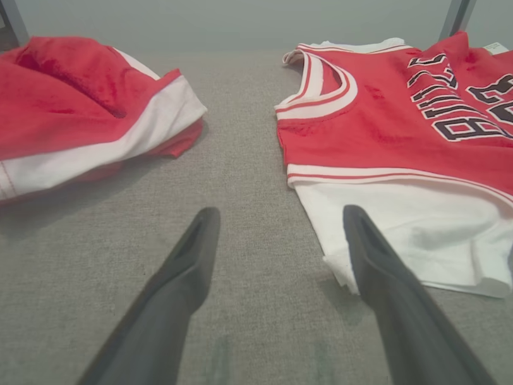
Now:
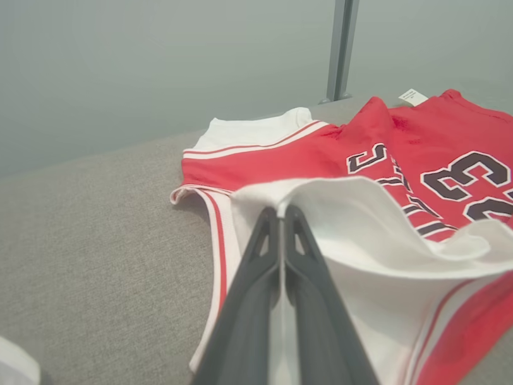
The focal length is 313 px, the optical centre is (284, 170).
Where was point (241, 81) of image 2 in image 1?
[353, 28]
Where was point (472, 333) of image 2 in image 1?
[475, 159]
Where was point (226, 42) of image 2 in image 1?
out of view
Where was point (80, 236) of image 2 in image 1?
[226, 76]
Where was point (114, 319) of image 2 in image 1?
[243, 109]
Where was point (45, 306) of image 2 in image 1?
[205, 97]
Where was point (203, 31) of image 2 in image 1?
out of view
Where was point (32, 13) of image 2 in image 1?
out of view
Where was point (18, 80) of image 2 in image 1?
out of view
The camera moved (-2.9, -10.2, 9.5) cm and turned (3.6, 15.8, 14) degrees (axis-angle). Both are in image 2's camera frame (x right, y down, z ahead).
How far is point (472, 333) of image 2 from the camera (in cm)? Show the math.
Match in image 1: (475, 159)
Lens distortion: small
Without the rotation = (475, 159) rotated by (-3.6, -15.8, -14) degrees = (367, 148)
Shift in y = 148 − 333 = -185 px
Pixels from centre = 148 − 170 = -22 px
Depth = (focal length × move down − pixels from centre × move ahead) ÷ shift = (313 × (-10.2) − (-22) × 9.5) ÷ (-185) = (-3192.6 − (-209)) ÷ (-185) = -2983.6 ÷ (-185) = 16.1 cm
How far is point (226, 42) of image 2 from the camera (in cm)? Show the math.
Match in image 1: out of view, so can't triangulate
Depth by eye ≈ 58.4 cm
